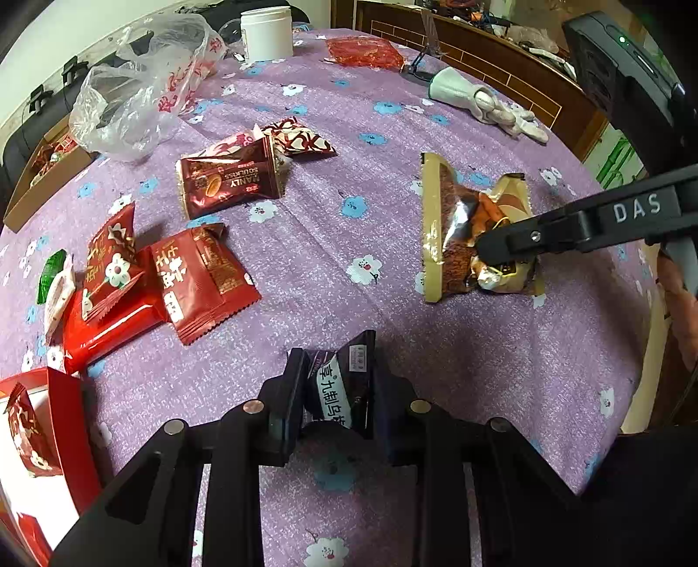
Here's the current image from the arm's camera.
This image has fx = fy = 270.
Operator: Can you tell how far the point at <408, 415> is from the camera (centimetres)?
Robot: 7.3 centimetres.
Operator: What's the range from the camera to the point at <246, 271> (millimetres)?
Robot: About 153 millimetres.
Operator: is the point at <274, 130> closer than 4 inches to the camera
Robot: no
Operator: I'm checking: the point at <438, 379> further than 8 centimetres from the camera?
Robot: yes
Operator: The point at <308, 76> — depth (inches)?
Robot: Its depth is about 11.1 inches.
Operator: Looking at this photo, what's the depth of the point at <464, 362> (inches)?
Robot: It's about 5.2 inches away.
